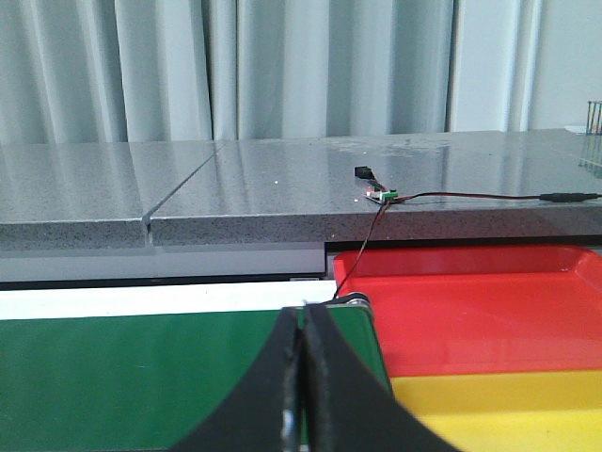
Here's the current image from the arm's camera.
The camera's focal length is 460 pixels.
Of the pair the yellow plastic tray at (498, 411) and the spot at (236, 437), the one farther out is the yellow plastic tray at (498, 411).
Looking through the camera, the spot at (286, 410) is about 70 mm away.
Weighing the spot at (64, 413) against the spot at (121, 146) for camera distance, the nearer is the spot at (64, 413).
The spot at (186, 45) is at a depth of 1126 mm.
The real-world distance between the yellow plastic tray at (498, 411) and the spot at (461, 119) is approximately 946 mm.
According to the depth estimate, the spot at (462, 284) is 577 mm from the camera.
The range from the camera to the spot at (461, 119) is 1188 mm.
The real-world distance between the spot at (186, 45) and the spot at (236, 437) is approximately 1179 mm.
